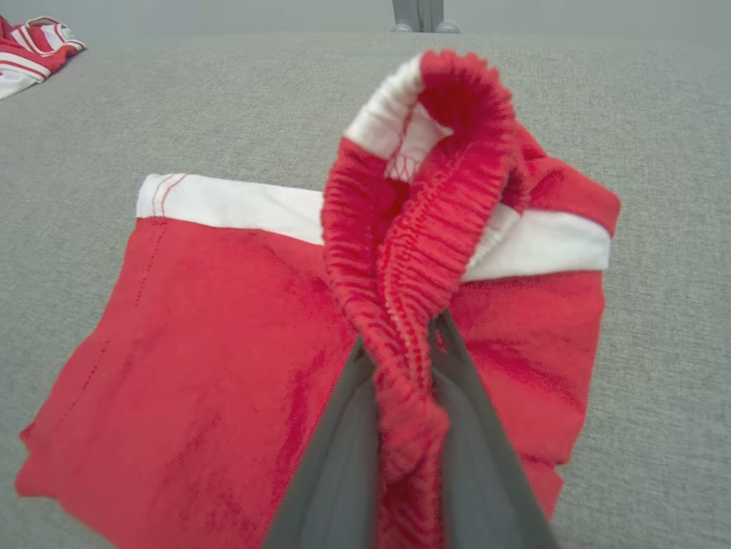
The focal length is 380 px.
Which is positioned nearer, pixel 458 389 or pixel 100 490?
pixel 458 389

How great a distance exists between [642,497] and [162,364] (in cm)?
18.8

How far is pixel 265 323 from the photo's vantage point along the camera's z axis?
160 millimetres

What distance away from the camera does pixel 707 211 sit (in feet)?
0.536

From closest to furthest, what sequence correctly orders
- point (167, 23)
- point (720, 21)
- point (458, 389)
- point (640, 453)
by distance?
point (458, 389)
point (640, 453)
point (720, 21)
point (167, 23)

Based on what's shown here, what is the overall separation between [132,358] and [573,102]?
0.893ft

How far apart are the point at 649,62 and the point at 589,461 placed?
0.260 metres

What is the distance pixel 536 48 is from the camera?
261 mm

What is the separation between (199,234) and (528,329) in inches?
5.97

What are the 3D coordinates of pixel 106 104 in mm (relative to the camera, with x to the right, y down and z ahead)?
(-213, -140, 317)

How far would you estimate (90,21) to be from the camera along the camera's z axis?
0.730 metres

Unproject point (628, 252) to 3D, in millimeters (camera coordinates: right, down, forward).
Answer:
(119, -10, 160)

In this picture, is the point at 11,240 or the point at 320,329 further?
the point at 11,240

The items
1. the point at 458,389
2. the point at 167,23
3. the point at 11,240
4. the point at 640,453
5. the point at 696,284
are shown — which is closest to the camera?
the point at 458,389

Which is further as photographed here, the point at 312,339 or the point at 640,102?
the point at 640,102

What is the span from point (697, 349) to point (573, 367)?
0.210 feet

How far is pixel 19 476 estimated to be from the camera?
6.71 inches

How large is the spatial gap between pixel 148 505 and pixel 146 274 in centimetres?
9.9

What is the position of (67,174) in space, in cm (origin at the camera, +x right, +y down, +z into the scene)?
(-21.0, -7.0, 27.3)

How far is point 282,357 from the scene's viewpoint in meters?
0.152

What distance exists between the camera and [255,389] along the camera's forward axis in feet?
0.489

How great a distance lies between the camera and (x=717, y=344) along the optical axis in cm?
13.4

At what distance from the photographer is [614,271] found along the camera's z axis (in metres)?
0.157
